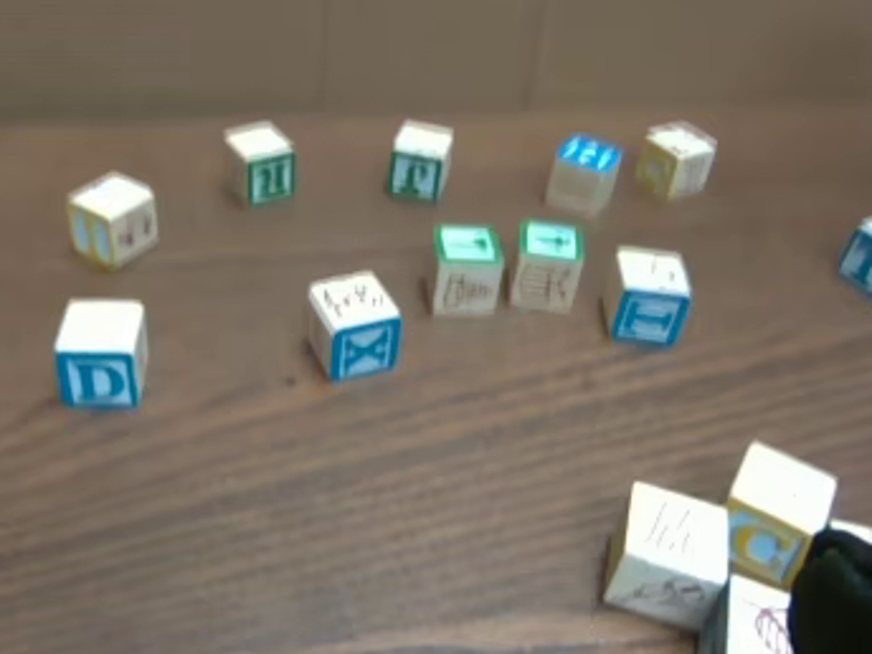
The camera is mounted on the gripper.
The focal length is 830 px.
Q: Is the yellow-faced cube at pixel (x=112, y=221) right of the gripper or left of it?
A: left
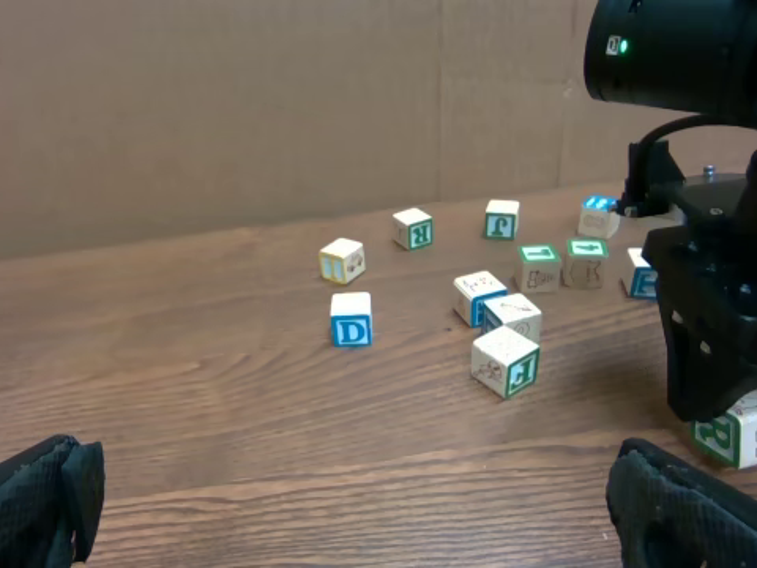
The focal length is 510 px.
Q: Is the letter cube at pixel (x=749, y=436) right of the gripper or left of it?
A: right
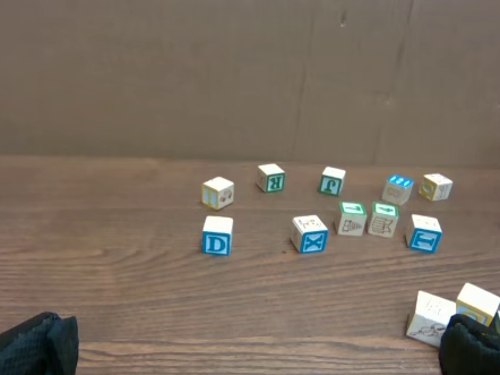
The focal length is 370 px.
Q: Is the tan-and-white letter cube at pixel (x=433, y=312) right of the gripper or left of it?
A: right
